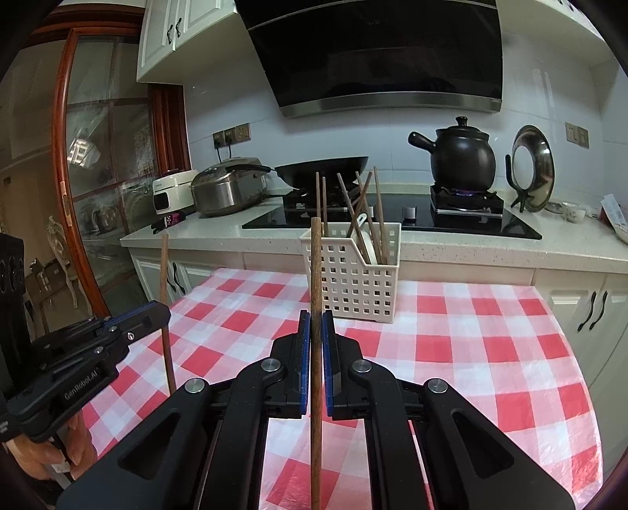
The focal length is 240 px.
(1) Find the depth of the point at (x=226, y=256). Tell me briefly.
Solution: Roughly 25.9 inches.
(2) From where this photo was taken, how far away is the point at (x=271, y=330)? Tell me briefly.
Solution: It's roughly 15.6 inches from the lens.
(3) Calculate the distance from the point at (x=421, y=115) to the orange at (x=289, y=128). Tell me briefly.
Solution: I can't answer that: there isn't an orange in the photo.
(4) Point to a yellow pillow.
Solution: This photo doesn't show any yellow pillow.
